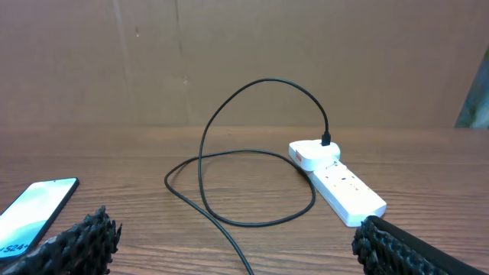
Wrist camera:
Q1. Tell me the sideways offset of the phone relative to the end effector. A rough figure will do.
A1. 30cm left

Q2. Compute the distance along the gripper's forward axis from the finger tips to the phone. A rough figure will do.
A2. Approximately 19cm

